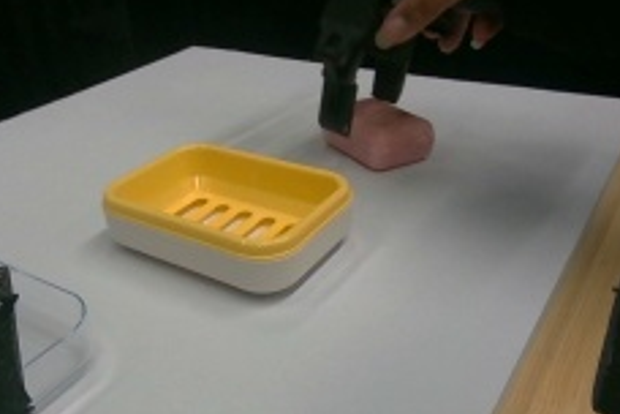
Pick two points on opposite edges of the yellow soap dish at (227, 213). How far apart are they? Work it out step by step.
True size ≈ 13.8 cm
Edges: (107, 189), (338, 242)
Size in pixels = √((338 - 107)² + (242 - 189)²) = 237 px
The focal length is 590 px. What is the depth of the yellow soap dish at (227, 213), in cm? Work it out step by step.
Distance = focal length × true size / size in pixels = 590 × 13.8 / 237 = 34.4 cm
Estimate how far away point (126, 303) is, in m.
0.314
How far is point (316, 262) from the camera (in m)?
0.335
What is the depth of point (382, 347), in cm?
27.3
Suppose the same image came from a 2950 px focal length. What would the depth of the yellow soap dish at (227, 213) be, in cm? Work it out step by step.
Distance = focal length × true size / size in pixels = 2950 × 13.8 / 237 = 171.8 cm
